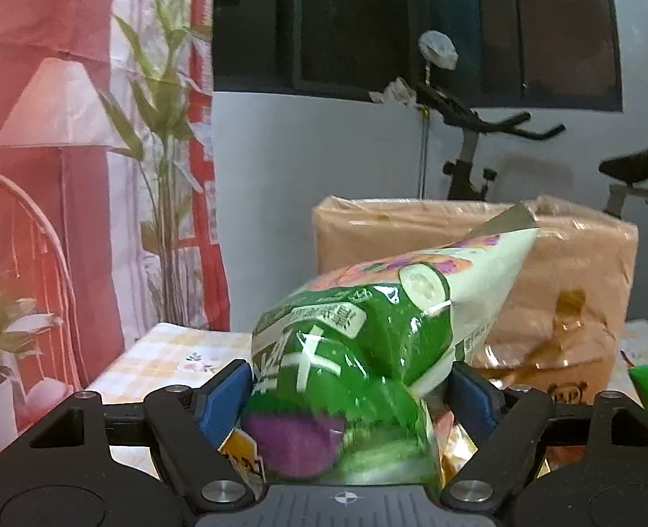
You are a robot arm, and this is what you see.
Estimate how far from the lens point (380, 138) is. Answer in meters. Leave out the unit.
1.685

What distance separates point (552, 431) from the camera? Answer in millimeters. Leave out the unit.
83

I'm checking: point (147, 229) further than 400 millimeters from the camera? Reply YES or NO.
YES

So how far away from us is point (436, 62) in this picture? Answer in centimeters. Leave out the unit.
174.1

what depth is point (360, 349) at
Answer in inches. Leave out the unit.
4.5

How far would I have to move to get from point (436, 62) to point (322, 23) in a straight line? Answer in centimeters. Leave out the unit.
55.7

